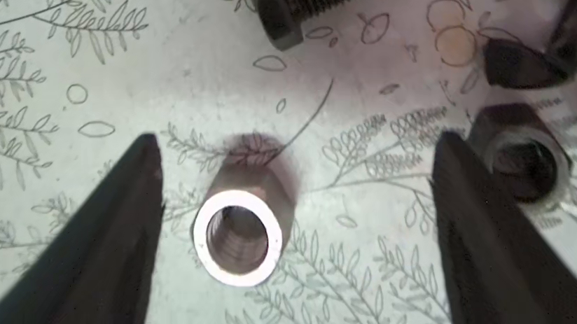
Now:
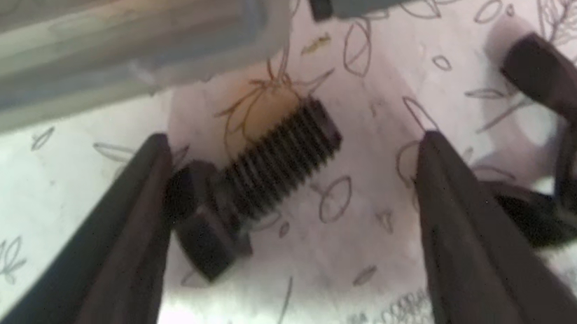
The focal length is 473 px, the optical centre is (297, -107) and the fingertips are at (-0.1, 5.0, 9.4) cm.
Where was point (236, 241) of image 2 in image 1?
[296, 24]
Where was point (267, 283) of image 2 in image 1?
[315, 77]
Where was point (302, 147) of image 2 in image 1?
out of view
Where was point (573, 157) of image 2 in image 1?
[568, 17]
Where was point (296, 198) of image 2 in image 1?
[345, 19]
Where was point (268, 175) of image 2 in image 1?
out of view
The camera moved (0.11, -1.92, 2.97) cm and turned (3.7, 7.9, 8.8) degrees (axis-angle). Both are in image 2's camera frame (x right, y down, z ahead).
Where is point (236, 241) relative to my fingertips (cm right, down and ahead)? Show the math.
Match in image 1: (296, 24)
Lens distortion: small
With the camera's turn undone = (296, 24) rotated by (-3.7, -7.9, -8.8) degrees = (253, 62)
Disparity in y = 62 − 241 = -179 px
Pixels from centre = 62 − (-107) = 169 px
Depth = (focal length × move down − pixels from centre × move ahead) ÷ disparity = (473 × (-1.92) − 169 × 2.97) ÷ (-179) = (-908.16 − 501.93) ÷ (-179) = -1410.09 ÷ (-179) = 7.9 cm
Right of the camera ≈ -1.0 cm
Down from the camera ≈ 5.4 cm
Offset = (right, down, depth) − fingertips = (-1.0, 5.4, 7.9) − (-0.1, 5.0, 9.4) = (-0.9, 0.4, -1.5) cm
Would closing now pinch that exact spot? yes
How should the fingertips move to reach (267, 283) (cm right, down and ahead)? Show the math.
Match in image 1: (315, 77)
Lens distortion: small
With the camera's turn undone = (315, 77) rotated by (-3.7, -7.9, -8.8) degrees = (281, 113)
Disparity in y = 113 − 283 = -170 px
Pixels from centre = 113 − (-107) = 220 px
Depth = (focal length × move down − pixels from centre × move ahead) ÷ disparity = (473 × (-1.92) − 220 × 2.97) ÷ (-170) = (-908.16 − 653.4) ÷ (-170) = -1561.56 ÷ (-170) = 9.2 cm
Right of the camera ≈ -0.6 cm
Down from the camera ≈ 7.1 cm
Offset = (right, down, depth) − fingertips = (-0.6, 7.1, 9.2) − (-0.1, 5.0, 9.4) = (-0.5, 2.1, -0.2) cm
Would closing now pinch that exact spot? maybe
